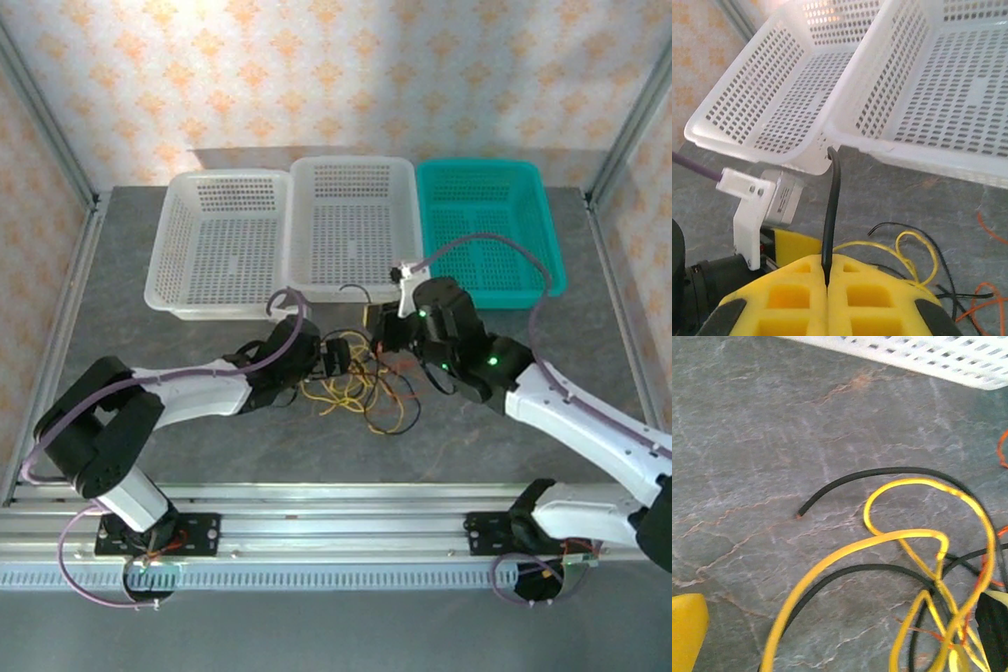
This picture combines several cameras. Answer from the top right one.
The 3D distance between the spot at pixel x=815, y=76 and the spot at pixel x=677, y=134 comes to 39.3 cm.
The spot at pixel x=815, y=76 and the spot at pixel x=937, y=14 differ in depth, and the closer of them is the spot at pixel x=937, y=14.
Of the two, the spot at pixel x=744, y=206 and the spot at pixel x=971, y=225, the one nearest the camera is the spot at pixel x=744, y=206.
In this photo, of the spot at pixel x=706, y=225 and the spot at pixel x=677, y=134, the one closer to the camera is the spot at pixel x=706, y=225.
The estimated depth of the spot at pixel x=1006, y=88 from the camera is 36.3 cm.
